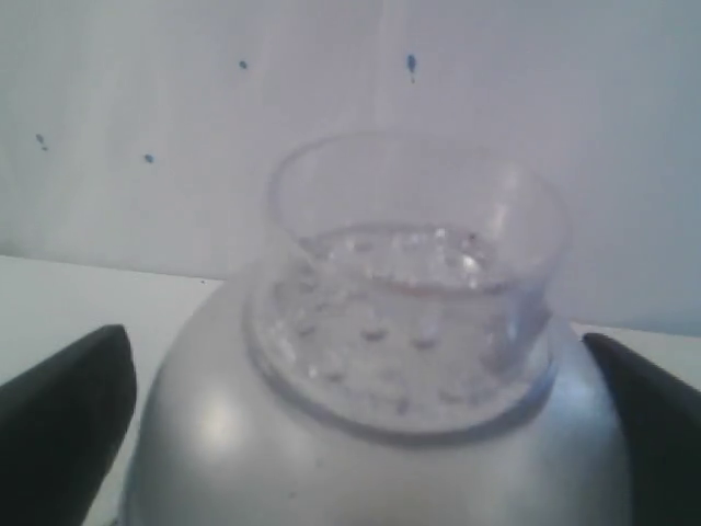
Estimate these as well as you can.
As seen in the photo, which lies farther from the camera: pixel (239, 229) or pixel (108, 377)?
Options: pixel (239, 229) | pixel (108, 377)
pixel (239, 229)
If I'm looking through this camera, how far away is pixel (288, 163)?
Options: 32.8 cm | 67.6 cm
32.8 cm
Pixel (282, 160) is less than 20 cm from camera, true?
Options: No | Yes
No
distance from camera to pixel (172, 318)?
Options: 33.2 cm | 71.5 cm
33.2 cm
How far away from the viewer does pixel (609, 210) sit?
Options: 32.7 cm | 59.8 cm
32.7 cm
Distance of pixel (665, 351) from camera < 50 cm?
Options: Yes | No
Yes
